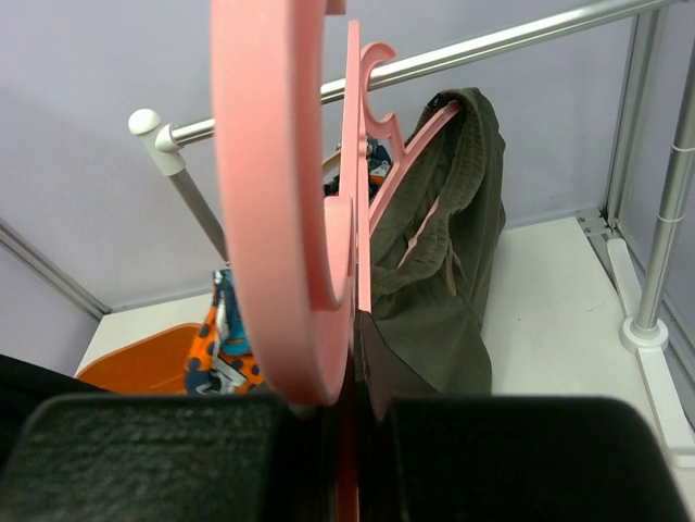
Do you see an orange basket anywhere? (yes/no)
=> Yes
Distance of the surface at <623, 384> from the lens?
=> I'd estimate 59cm.
